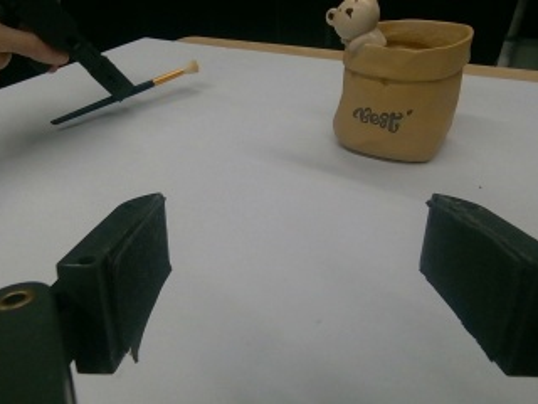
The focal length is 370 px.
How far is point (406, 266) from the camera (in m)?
0.182
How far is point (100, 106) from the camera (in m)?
0.377
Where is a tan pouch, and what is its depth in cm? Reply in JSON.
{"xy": [394, 116], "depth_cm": 23.2}
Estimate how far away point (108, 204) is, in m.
0.254
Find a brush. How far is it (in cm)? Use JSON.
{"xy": [194, 68], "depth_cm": 43.8}
